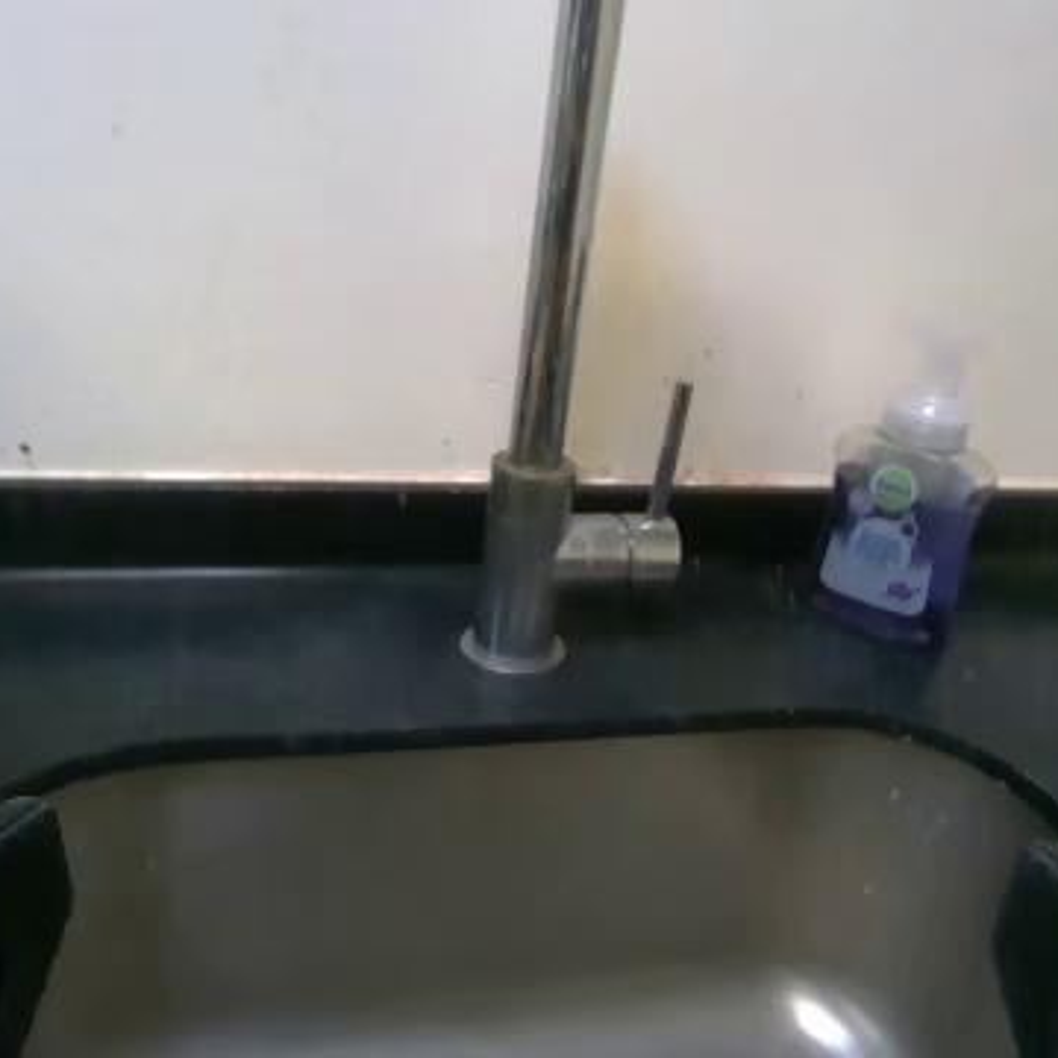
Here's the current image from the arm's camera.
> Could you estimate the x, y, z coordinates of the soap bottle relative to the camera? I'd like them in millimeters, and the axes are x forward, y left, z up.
(487, -197, 28)
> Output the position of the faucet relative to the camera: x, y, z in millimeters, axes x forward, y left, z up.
(416, -9, -3)
